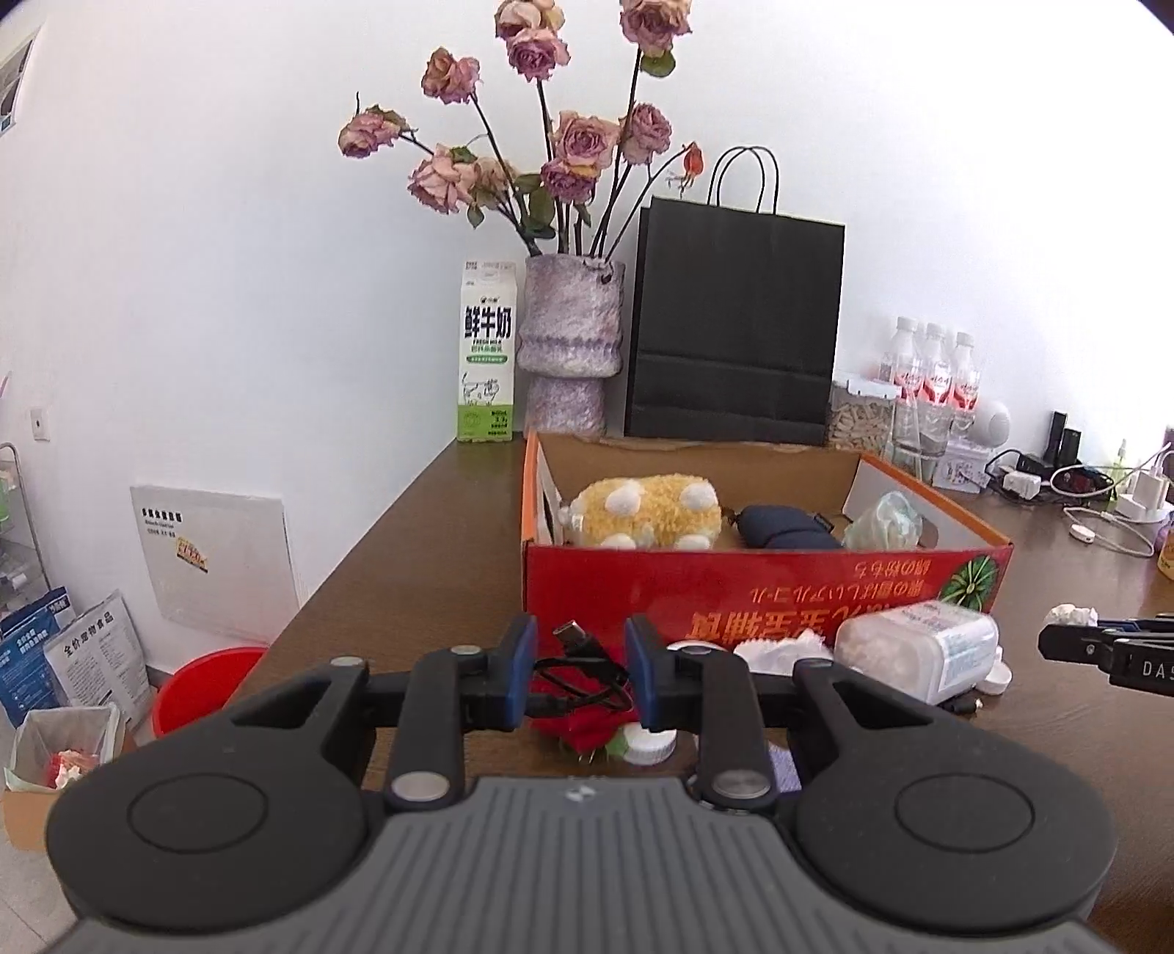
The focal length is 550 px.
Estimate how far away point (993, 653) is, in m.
0.234
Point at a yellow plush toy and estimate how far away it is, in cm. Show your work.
Pixel: (674, 511)
Edges: (561, 511), (720, 513)
Apparent size = √((720 - 561)² + (513 - 511)²) = 159 px
True size ≈ 10.6 cm
Depth = focal length · true size / apparent size = 550 · 10.6 / 159 = 36.7 cm
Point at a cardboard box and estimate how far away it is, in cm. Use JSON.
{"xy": [731, 594], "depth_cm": 27.5}
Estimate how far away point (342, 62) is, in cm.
60.8
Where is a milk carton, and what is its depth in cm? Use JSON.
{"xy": [491, 282], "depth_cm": 64.5}
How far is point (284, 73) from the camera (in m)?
0.608
